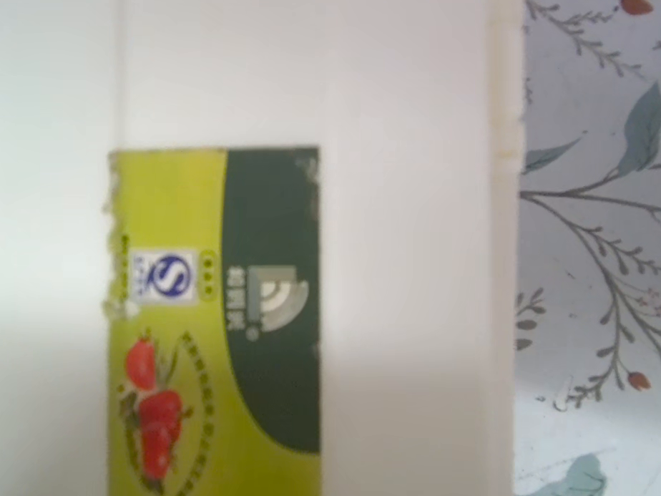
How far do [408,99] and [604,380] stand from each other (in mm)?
135

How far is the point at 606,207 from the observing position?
0.565ft

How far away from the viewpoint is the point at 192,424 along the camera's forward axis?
0.066 meters

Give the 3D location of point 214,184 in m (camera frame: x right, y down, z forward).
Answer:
(-0.017, -0.008, 0.067)

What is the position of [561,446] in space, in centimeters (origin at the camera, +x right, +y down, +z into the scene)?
(7.3, 6.0, 16.6)

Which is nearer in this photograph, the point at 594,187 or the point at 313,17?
the point at 313,17

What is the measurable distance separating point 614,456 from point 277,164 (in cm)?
15.5

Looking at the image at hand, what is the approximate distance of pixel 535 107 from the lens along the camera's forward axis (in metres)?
0.175

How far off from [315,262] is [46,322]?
0.130 ft

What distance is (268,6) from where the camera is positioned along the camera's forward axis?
0.235 feet

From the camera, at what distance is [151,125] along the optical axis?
6.6cm

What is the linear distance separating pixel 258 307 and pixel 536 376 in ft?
0.424

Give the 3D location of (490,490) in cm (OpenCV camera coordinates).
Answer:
(2.4, 3.5, 7.8)

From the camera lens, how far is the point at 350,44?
0.240 ft

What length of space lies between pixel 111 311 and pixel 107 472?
22 mm

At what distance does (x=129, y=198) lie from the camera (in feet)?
0.213

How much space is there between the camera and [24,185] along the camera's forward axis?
0.208 ft

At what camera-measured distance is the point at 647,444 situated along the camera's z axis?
0.544 ft

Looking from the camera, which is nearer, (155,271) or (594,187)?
(155,271)

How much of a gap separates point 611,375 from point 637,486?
3.3 cm
